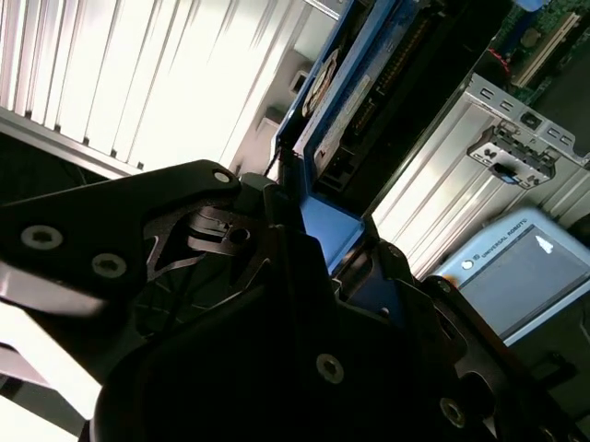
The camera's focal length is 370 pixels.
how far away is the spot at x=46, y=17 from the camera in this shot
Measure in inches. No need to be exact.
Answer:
The camera is 17 inches from the spot at x=46, y=17.
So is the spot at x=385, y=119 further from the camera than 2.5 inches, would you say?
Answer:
yep
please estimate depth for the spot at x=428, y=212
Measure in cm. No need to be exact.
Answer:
Maybe 56 centimeters.
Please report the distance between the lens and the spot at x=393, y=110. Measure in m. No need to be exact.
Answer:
0.12 meters, roughly.
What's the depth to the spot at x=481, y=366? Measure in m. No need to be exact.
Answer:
I'd estimate 0.10 meters.
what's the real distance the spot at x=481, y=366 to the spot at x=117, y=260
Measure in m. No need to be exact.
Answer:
Straight line: 0.10 meters.
